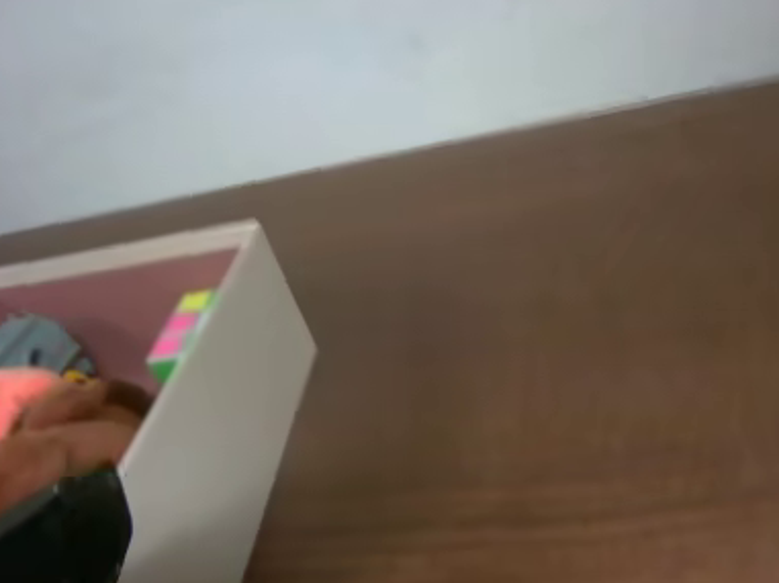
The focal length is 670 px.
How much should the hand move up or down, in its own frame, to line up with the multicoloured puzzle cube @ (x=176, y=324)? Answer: down by 10.7 centimeters
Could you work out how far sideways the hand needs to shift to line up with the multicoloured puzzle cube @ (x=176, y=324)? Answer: left by 14.3 centimeters
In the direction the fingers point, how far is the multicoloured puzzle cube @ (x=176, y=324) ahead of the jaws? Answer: 22.8 centimeters
